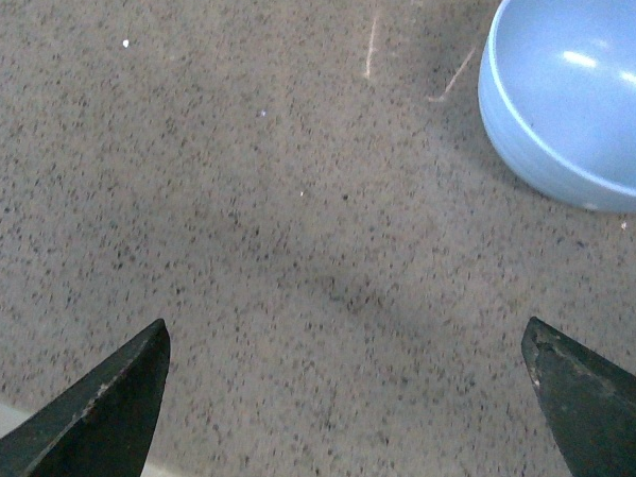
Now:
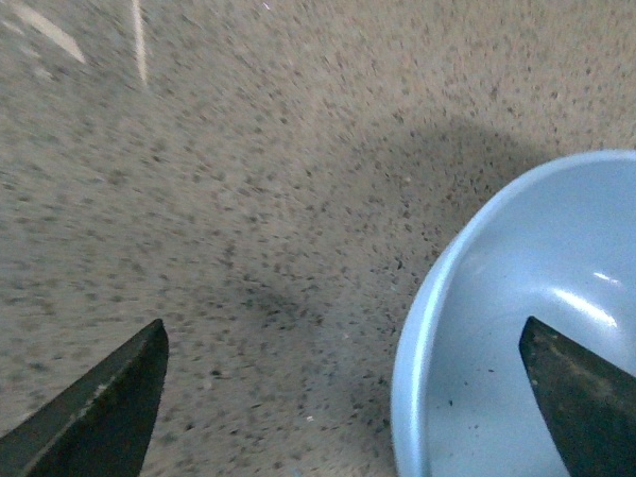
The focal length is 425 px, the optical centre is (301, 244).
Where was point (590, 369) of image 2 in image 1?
on the gripper
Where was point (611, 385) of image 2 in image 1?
on the gripper
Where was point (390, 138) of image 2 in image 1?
out of view
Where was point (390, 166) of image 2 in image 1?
out of view
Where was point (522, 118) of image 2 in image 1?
out of view
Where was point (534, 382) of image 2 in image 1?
on the gripper
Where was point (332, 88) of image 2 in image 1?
out of view
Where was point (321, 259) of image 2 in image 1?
out of view
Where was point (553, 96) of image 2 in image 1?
out of view
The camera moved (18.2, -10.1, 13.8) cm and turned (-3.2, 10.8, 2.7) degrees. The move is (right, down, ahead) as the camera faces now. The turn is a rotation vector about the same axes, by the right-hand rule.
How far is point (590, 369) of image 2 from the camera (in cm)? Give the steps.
In image 1: it moves with the camera, so can't triangulate
Estimated depth ~ 8.0 cm
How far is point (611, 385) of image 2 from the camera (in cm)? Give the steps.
In image 1: it moves with the camera, so can't triangulate
Estimated depth ~ 7.5 cm
